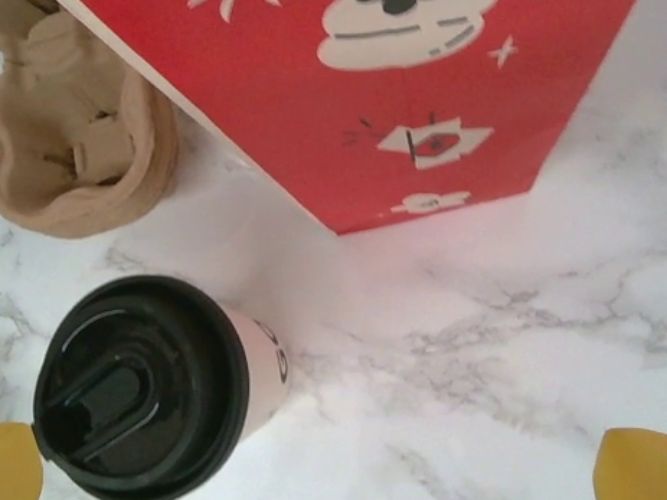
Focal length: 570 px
1. With two side-by-side cameras at this spot, which would have the bigger pixel offset between views: the black lid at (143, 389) or the brown cup carrier?
The black lid.
2. Would a depth camera at this viewpoint give the black lid a lesser depth reading than the brown cup carrier?
Yes.
3. Taking max over x of the image's centre point and the black lid, which would be picked, the centre or the object?
The centre.
4. A scan reads the image's pixels row by row starting from the bottom. Which does it reach first, the brown cup carrier or the black lid?
The black lid.
5. For a grab at the centre of this view, which way would the grab be too far relative to the black lid, right or left?
Right.
6. Would it be wrong to say the brown cup carrier is in the right half of the picture?
Yes.
